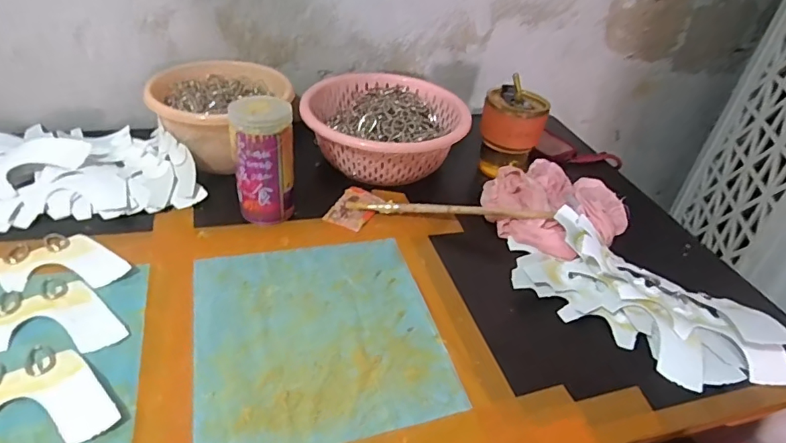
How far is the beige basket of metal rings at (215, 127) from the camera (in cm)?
66.7
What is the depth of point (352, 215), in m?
0.618
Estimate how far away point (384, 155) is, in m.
0.671
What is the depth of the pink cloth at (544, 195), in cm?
64.1
